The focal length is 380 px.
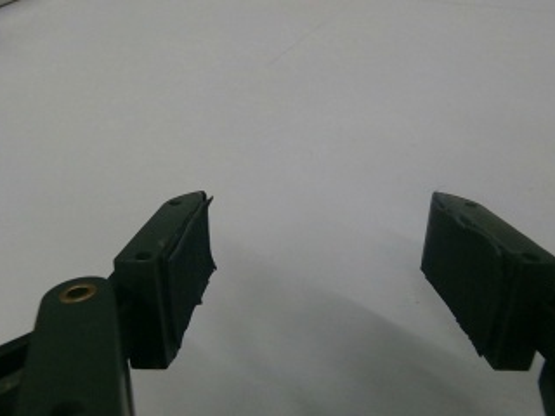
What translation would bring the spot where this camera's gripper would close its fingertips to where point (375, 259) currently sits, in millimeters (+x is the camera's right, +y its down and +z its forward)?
(24, 12, 23)

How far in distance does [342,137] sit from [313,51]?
0.322 ft

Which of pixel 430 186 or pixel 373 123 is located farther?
pixel 373 123

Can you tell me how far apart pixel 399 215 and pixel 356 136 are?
2.14 inches

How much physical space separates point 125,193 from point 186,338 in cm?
8.4

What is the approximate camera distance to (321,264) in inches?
5.38

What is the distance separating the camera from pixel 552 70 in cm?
20.1

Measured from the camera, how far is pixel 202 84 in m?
0.241

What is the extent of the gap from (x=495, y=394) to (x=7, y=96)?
0.322 meters

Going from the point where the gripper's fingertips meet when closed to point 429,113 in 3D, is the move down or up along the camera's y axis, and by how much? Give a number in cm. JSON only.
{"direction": "up", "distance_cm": 5.4}

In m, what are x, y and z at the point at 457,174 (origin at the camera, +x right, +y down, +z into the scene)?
(0.076, -0.014, 0.158)

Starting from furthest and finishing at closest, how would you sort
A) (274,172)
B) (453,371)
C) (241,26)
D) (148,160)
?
(241,26), (148,160), (274,172), (453,371)

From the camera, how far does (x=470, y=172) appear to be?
15.7cm

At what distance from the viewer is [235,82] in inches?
9.31

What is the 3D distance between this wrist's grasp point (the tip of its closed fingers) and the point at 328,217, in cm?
4.0

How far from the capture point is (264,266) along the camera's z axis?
13.9 centimetres

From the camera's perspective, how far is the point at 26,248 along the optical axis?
0.162 m

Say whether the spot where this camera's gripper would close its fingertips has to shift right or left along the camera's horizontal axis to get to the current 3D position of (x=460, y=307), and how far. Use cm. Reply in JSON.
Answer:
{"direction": "right", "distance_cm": 3.0}

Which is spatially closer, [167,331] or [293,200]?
[167,331]

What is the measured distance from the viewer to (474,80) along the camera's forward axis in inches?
8.03

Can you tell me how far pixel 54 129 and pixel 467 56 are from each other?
0.822 ft

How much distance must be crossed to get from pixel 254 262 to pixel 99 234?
0.071 metres

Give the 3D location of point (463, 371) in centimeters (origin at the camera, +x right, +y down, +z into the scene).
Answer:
(5.3, 4.7, 10.5)

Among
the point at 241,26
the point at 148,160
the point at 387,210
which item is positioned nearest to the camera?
the point at 387,210

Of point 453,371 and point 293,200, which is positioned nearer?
point 453,371

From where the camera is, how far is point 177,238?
0.078m

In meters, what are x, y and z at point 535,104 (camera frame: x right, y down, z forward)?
(0.128, -0.051, 0.182)
